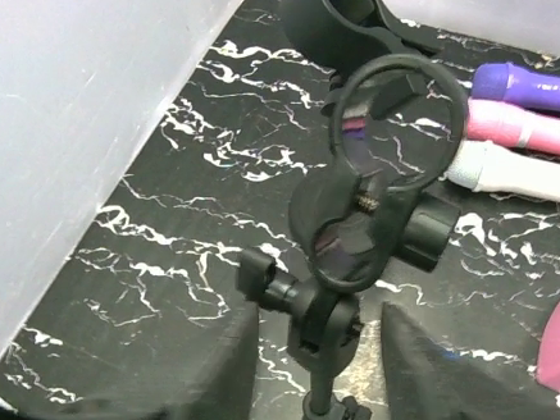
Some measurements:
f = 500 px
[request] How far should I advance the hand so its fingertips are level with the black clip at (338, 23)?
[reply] 0.190 meters
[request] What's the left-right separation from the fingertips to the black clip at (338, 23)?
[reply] right 0.009 meters
